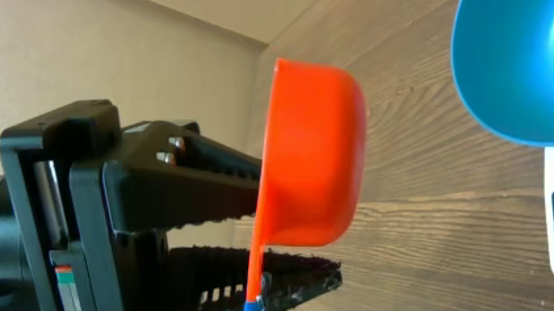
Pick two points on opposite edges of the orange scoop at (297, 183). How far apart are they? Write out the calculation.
Actual size ≈ 2.6 cm
Endpoints: (262, 179), (357, 191)
Apparent size = √((357 − 262)² + (191 − 179)²) = 96 px
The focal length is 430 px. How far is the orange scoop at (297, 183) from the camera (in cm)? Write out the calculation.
Distance from the camera = focal length × actual size ÷ apparent size = 430 × 2.6 ÷ 96 = 11.6 cm
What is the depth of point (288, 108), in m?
0.11
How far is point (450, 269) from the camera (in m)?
0.38
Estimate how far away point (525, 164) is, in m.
0.33
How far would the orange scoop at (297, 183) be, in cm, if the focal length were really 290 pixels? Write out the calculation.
Distance from the camera = focal length × actual size ÷ apparent size = 290 × 2.6 ÷ 96 = 7.9 cm
